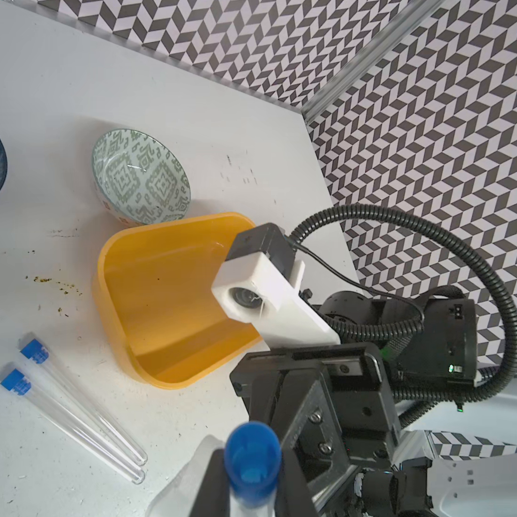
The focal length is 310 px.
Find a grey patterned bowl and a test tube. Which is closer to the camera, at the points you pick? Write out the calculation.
Grey patterned bowl: at (143, 187), depth ≈ 42.7 cm
Test tube: at (14, 381), depth ≈ 28.3 cm
Comparison: 28.3 < 42.7
Answer: test tube
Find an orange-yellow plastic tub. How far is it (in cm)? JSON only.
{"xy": [174, 336], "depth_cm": 40.9}
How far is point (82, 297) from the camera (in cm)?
35.1
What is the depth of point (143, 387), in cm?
36.6
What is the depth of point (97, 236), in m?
0.383
